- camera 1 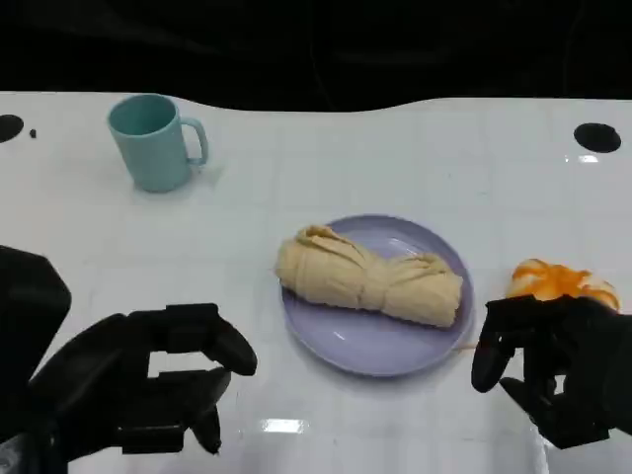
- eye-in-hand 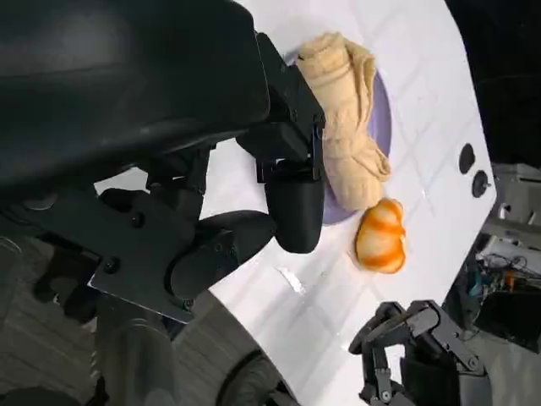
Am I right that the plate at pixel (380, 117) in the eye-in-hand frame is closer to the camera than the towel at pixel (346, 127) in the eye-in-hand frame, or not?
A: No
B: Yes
A: No
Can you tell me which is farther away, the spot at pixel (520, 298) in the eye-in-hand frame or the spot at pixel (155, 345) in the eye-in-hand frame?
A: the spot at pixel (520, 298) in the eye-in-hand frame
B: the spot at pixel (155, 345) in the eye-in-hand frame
A: the spot at pixel (520, 298) in the eye-in-hand frame
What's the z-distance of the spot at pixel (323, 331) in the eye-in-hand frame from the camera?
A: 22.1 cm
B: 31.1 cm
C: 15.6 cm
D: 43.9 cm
D: 43.9 cm
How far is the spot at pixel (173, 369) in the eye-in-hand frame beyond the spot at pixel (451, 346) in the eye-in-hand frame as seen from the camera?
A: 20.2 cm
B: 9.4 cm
A: 20.2 cm
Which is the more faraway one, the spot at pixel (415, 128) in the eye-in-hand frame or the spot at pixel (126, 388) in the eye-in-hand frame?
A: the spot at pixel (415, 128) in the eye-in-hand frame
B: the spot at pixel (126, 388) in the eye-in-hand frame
A: the spot at pixel (415, 128) in the eye-in-hand frame
